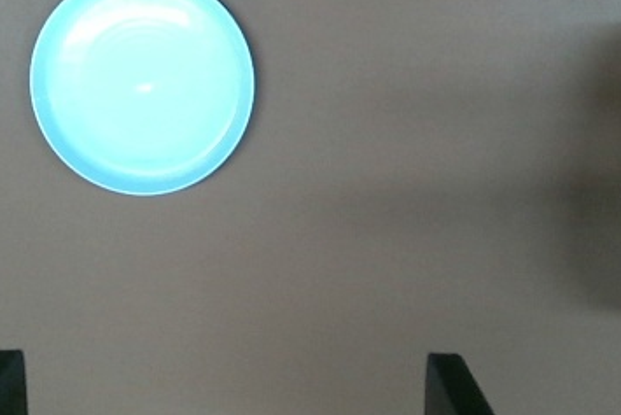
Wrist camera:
required lateral move for the light blue plate at pixel [140, 70]	left
end effector to the light blue plate at pixel [140, 70] axial	16.4 inches
